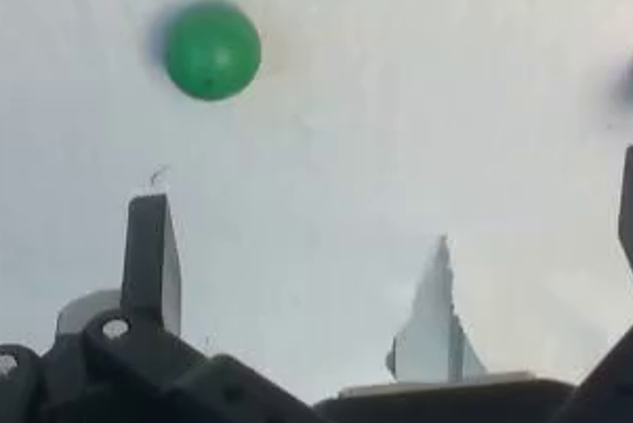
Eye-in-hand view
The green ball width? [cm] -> I'd say 4.1 cm.
